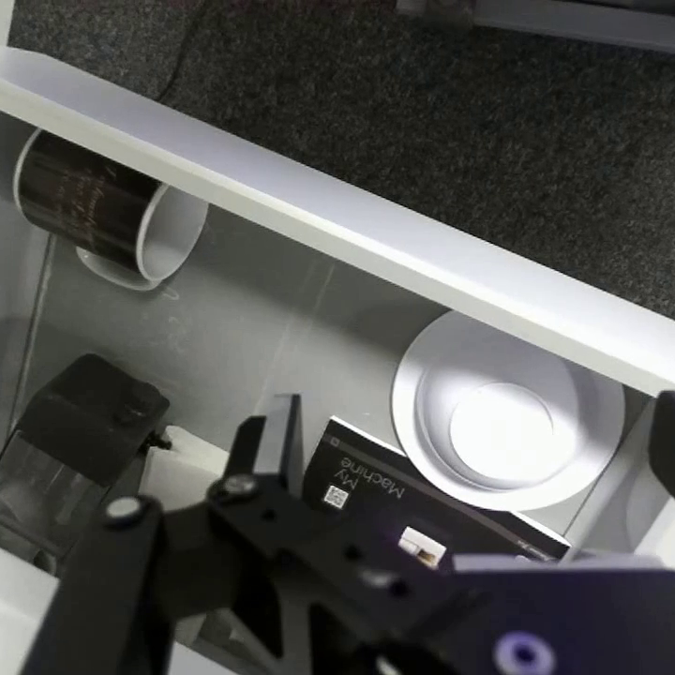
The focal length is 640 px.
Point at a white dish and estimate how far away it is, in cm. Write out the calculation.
Pixel: (507, 412)
Edges: (394, 377), (602, 469)
Size in the image = √((602 - 394)² + (469 - 377)²) = 227 px
True size ≈ 16.4 cm
Depth = focal length · true size / size in the image = 640 · 16.4 / 227 = 46.2 cm
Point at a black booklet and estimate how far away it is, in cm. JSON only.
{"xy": [402, 488], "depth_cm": 51.5}
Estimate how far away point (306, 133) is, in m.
1.168
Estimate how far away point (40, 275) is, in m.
0.548
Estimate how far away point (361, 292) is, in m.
0.484
